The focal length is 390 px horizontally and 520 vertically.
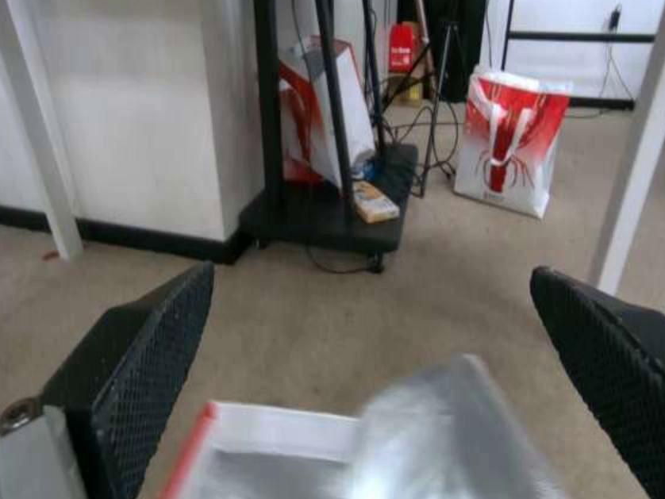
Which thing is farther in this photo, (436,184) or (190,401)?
(436,184)

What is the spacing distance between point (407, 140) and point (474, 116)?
587 millimetres

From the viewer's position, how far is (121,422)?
0.240 ft

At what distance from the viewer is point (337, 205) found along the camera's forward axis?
106.2cm

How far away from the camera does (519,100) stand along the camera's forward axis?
1.141 metres

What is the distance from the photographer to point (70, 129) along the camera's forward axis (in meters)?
0.971

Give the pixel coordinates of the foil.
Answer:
(447, 447)

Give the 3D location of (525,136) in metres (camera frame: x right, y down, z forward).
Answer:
(0.574, -0.251, 1.133)

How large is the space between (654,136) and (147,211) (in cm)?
104.7

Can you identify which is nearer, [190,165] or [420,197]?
[190,165]

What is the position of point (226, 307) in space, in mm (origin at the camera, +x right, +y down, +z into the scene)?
(-233, 96, 852)

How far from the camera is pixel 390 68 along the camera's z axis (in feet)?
7.473

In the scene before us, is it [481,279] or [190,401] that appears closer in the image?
[190,401]

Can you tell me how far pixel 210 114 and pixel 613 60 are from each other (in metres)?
2.524

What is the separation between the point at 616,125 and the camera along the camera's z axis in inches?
82.35

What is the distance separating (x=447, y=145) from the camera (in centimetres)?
173.8

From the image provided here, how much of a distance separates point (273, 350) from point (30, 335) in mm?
500

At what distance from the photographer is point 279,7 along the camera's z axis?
3.658 feet
